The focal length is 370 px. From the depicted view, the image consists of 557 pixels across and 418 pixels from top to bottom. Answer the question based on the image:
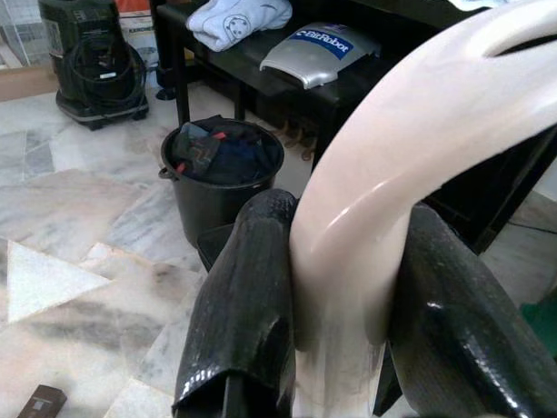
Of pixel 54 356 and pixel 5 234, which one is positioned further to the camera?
pixel 5 234

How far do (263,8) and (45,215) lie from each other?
832mm

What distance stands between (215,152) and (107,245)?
1.367ft

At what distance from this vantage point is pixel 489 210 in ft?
2.766

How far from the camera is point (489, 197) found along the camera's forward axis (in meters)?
0.835

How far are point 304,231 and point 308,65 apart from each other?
0.760m

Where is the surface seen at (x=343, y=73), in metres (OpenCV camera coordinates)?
(0.141, -0.291, 0.777)

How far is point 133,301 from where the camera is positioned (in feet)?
2.936

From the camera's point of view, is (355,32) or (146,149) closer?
(355,32)

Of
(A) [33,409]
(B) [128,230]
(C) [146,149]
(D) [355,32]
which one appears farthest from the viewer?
(C) [146,149]

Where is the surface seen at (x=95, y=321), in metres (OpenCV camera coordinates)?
(-0.420, 0.258, 0.852)

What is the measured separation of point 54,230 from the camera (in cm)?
102.9

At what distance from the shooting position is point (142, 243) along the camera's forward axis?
102.0cm

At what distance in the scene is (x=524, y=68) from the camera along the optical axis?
6.8cm

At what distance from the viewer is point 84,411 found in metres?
0.724

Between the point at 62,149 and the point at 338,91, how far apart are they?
1.030 meters

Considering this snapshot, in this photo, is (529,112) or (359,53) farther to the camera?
(359,53)

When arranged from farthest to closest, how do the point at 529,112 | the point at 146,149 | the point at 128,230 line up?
the point at 146,149 > the point at 128,230 > the point at 529,112

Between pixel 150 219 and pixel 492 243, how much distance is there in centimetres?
107.6

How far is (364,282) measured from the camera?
0.205ft

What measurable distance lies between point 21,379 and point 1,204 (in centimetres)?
56.5

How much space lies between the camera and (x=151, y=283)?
932mm

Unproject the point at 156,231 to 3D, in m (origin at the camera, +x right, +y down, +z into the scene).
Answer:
(-0.347, 0.062, 1.057)
